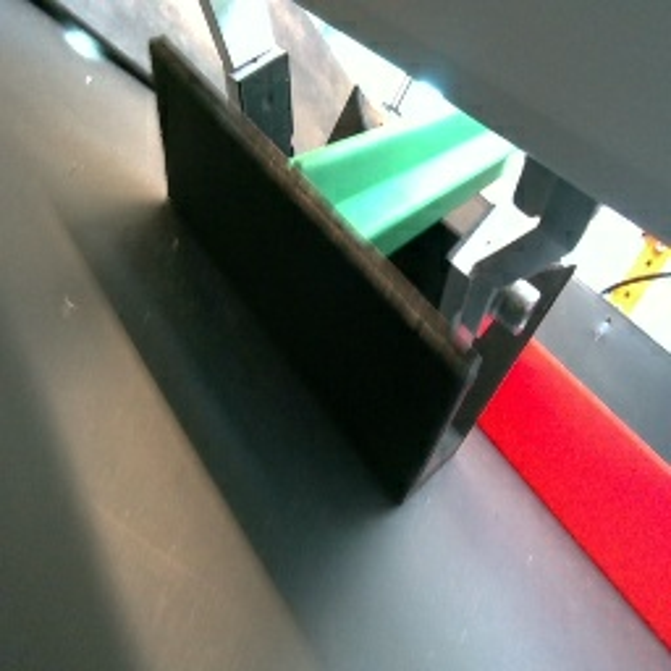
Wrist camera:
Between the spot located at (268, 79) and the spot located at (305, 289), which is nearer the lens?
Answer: Looks like the spot located at (305, 289).
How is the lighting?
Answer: Uneven, with bright glare and dark shadows
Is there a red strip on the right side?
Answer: Yes, there is
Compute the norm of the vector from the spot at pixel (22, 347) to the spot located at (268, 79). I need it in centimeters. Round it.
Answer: Roughly 11 cm.
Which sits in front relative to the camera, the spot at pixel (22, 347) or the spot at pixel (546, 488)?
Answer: The closer one is the spot at pixel (22, 347).
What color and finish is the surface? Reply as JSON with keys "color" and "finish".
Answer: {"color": "dark gray", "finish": "smooth"}
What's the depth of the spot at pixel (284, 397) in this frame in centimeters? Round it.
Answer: 11 cm, roughly.
